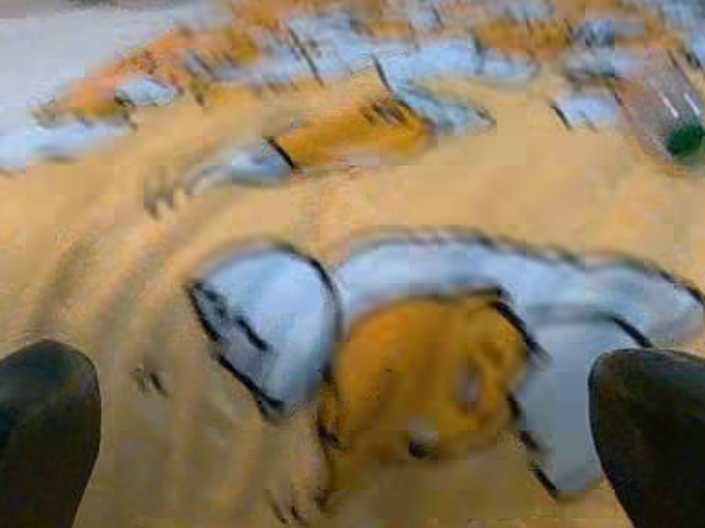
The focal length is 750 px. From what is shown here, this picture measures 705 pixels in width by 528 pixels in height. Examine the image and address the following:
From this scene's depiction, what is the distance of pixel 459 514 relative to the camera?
492 millimetres

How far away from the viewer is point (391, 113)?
66.2 cm

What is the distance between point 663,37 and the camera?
0.951 m

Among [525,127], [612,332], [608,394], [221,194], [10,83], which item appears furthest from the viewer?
[10,83]

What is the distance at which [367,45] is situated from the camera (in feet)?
3.268

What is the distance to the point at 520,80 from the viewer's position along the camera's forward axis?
2.499 ft

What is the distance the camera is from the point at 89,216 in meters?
0.523

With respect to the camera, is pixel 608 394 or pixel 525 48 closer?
pixel 608 394

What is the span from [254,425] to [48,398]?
1.356 feet

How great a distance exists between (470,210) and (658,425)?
443 millimetres

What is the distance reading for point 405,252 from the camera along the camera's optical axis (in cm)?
50.1

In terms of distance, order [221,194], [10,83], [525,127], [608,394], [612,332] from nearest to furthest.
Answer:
1. [608,394]
2. [612,332]
3. [221,194]
4. [525,127]
5. [10,83]

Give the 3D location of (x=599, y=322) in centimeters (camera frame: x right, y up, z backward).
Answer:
(15.0, -3.7, -47.2)

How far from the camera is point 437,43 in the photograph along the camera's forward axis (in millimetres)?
960

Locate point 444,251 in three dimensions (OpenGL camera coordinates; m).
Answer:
(0.059, 0.008, -0.498)

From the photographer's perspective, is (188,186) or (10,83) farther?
(10,83)

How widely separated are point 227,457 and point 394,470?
111 millimetres

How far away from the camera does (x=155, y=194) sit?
0.546 meters

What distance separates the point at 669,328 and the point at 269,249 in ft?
0.837

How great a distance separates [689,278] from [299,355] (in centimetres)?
24.7

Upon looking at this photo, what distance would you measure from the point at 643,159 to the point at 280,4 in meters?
0.909

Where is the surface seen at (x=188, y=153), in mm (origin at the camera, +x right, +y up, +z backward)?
(-133, 88, -600)

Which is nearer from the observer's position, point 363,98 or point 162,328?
point 162,328
